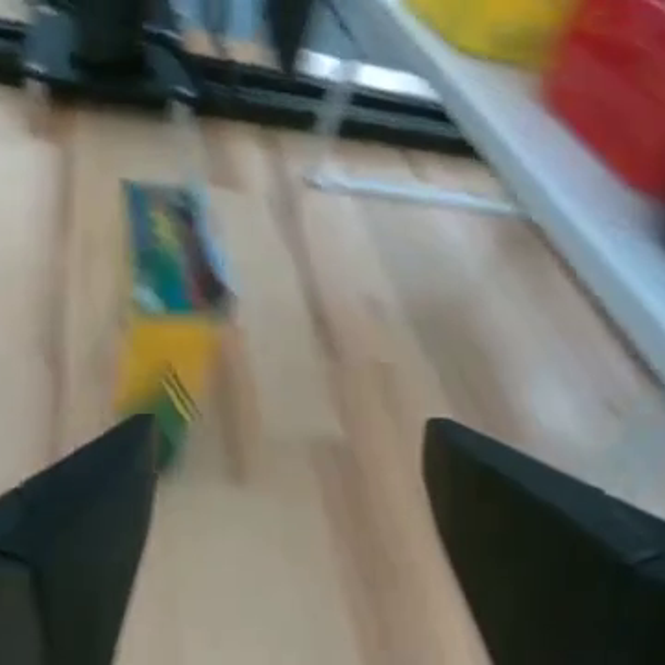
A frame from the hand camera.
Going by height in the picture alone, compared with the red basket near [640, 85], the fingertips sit lower.
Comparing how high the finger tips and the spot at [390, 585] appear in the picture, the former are higher.
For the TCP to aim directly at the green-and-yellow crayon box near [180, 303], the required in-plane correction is 3 centimeters left and 0 centimeters up.
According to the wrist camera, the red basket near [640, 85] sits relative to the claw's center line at 7 centimeters up.
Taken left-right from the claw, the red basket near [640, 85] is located 14 centimeters right.
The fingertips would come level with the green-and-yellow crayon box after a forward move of 8 centimeters.
